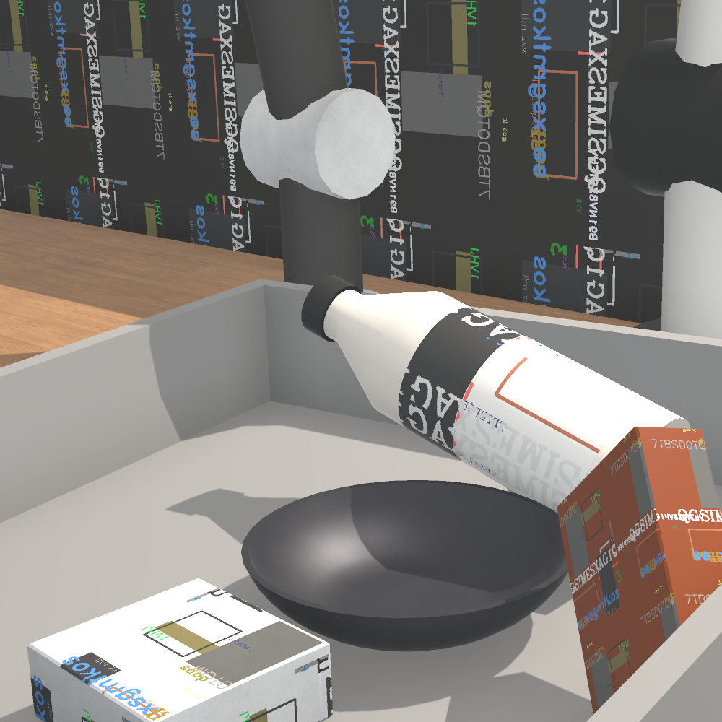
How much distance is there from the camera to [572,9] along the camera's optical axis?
1.002 m

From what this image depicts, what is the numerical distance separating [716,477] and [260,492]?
0.749ft

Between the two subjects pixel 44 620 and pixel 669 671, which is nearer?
pixel 669 671

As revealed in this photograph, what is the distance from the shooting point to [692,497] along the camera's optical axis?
1.557 ft

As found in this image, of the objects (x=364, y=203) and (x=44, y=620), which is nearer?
(x=44, y=620)

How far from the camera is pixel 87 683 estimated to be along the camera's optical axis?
49.3 cm

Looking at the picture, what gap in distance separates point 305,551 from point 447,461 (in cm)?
16.0

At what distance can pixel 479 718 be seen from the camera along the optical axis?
51.8 centimetres

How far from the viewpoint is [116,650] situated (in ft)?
1.686

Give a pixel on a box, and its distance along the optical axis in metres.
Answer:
(182, 664), 0.502 metres

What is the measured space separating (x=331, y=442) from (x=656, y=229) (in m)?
0.325

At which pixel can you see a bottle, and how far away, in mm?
[480, 387], 628 mm

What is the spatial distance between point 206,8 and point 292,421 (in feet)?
1.794

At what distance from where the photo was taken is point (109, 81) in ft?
4.498

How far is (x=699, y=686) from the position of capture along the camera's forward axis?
1.353ft

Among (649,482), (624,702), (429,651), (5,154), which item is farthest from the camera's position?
(5,154)

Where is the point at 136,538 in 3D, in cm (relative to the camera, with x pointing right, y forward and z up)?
(-10.6, 68.3, -8.4)

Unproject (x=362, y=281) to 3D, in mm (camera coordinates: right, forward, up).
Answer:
(1, 965, 53)

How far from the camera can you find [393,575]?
62.5cm
